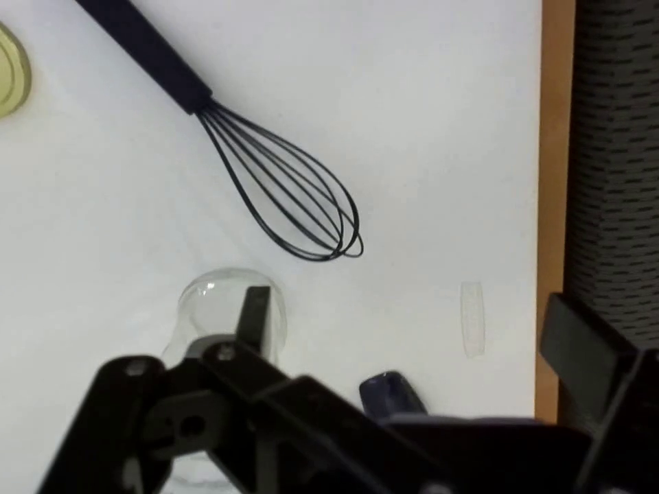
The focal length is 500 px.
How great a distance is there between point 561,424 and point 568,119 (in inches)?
13.89

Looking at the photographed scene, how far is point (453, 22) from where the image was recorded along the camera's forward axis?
1.051ft

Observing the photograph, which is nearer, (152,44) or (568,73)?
(152,44)

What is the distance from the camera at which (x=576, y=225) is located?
46.8cm

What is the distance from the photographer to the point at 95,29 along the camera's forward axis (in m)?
0.317

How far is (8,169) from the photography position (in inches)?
13.97

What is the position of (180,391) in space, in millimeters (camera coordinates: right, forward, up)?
(-33, 109, -32)

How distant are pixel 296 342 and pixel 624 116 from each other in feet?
1.067

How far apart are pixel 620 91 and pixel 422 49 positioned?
187 millimetres

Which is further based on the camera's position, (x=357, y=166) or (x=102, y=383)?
(x=357, y=166)

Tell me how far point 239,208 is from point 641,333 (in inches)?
16.32

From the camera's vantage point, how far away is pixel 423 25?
1.052ft

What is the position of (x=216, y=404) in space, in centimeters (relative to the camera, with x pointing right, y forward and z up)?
(-2.5, 10.9, -3.4)

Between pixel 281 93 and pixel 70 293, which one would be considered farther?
pixel 70 293

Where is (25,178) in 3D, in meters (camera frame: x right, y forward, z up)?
(-0.218, 0.358, 0.050)

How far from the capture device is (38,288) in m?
0.400

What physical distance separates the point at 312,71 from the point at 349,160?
6.6 cm

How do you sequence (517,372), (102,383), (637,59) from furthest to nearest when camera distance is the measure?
(517,372), (637,59), (102,383)

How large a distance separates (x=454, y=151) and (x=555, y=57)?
3.93 inches

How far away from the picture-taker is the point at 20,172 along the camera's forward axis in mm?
357

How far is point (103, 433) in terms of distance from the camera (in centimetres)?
8.7

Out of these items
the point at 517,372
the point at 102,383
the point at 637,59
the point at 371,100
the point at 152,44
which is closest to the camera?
the point at 102,383

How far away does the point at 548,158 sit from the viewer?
39.9cm
